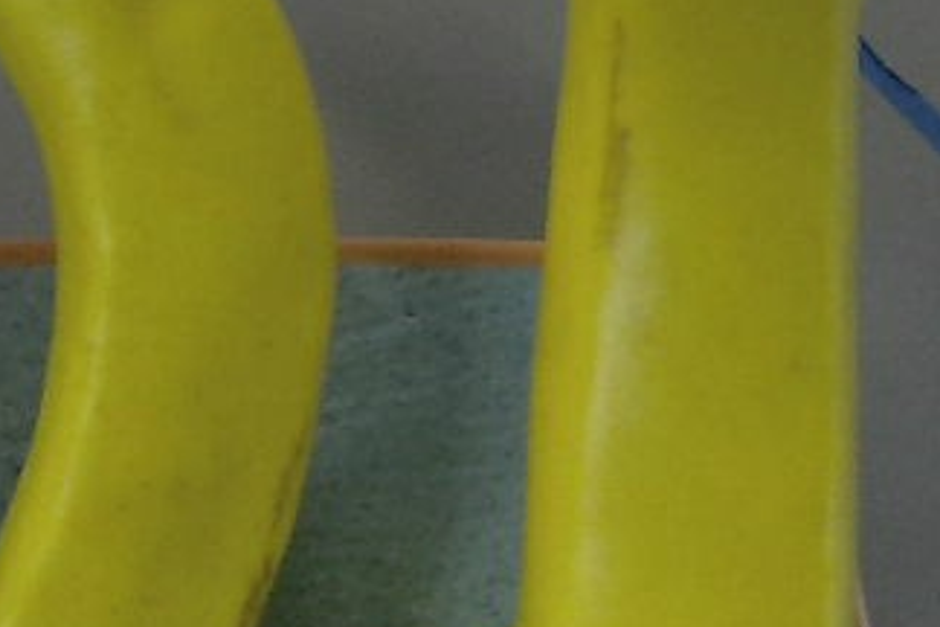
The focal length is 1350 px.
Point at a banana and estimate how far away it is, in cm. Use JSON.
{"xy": [686, 541], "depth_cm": 13.4}
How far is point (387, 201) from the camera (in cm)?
29.6
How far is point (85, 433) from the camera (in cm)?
17.7
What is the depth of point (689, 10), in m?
0.153
